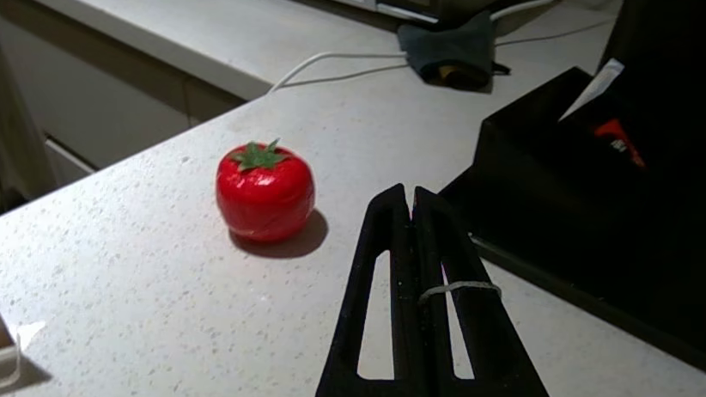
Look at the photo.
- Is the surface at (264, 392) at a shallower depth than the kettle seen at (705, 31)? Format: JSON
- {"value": true}
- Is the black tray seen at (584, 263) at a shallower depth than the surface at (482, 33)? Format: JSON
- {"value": true}
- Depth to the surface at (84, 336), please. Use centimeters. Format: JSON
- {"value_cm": 36.2}
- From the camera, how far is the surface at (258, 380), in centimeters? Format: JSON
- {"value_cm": 34.2}
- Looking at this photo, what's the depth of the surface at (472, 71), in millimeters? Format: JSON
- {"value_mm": 656}
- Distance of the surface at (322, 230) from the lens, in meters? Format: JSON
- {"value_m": 0.459}
